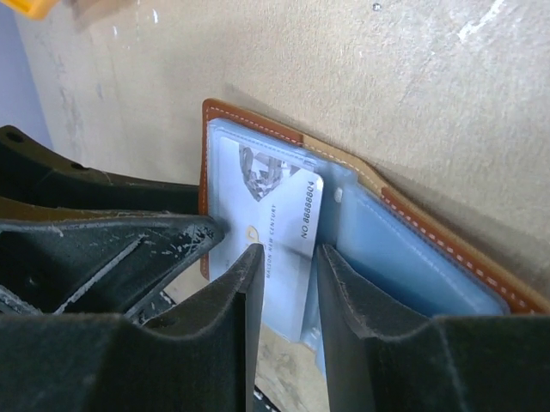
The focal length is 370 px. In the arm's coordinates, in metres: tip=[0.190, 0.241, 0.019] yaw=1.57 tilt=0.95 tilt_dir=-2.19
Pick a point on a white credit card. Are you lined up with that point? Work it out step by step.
White credit card: pixel (265, 197)
Where the gripper would land if lowered vertically: (293, 249)
Offset right in the picture ≈ -0.014 m
Offset up in the picture ≈ 0.018 m
Picture right, in the arm's axes = (cos(yaw), sin(yaw)) = (cos(1.57), sin(1.57)) = (0.001, 1.000)
Picture up, in the arm's axes = (-sin(yaw), cos(yaw)) = (-1.000, 0.001)
Move = offset right × picture right + offset up × picture up = -0.014 × (0.001, 1.000) + 0.018 × (-1.000, 0.001) = (-0.018, -0.014) m
Goal = tip + move = (0.190, 0.241) + (-0.018, -0.014) = (0.172, 0.227) m
Distance to move = √((-0.018)² + (-0.014)²) = 0.023 m
Lined up (within 0.02 m)? 0.023 ≥ 0.02, so no
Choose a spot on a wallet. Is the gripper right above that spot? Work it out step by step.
Wallet: pixel (398, 246)
Where the gripper would land if lowered vertically: (293, 249)
Offset right in the picture ≈ 0.046 m
Offset up in the picture ≈ 0.018 m
Picture right, in the arm's axes = (cos(yaw), sin(yaw)) = (cos(1.57), sin(1.57)) = (0.001, 1.000)
Picture up, in the arm's axes = (-sin(yaw), cos(yaw)) = (-1.000, 0.001)
Move = offset right × picture right + offset up × picture up = 0.046 × (0.001, 1.000) + 0.018 × (-1.000, 0.001) = (-0.018, 0.046) m
Goal = tip + move = (0.190, 0.241) + (-0.018, 0.046) = (0.172, 0.287) m
Distance to move = √((-0.018)² + 0.046²) = 0.049 m
Lined up (within 0.02 m)? 0.049 ≥ 0.02, so no
